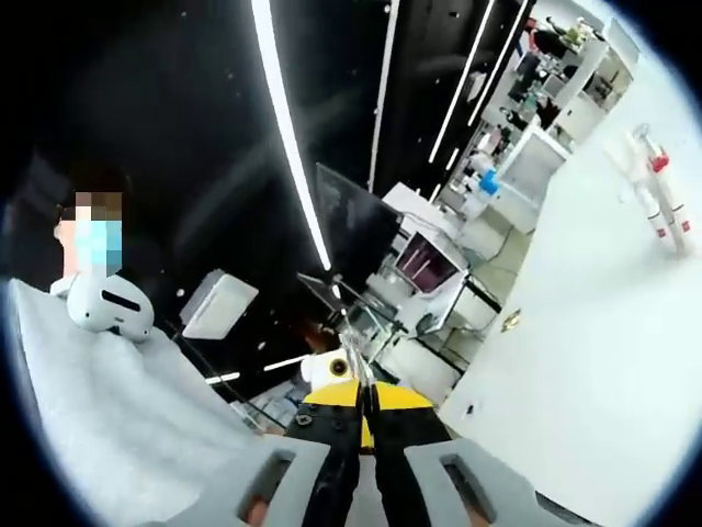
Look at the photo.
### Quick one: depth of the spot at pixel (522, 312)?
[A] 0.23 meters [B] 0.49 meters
B

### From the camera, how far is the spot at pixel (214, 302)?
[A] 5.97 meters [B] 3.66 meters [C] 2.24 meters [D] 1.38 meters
C

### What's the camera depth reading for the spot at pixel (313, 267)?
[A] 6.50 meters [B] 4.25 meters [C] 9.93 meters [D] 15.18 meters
B

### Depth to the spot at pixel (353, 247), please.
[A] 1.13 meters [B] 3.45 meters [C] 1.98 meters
A

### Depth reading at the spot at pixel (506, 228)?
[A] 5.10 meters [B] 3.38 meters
B

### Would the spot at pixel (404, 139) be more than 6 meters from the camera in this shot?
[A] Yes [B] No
B

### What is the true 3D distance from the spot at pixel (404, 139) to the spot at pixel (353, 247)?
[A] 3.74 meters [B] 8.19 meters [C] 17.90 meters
A

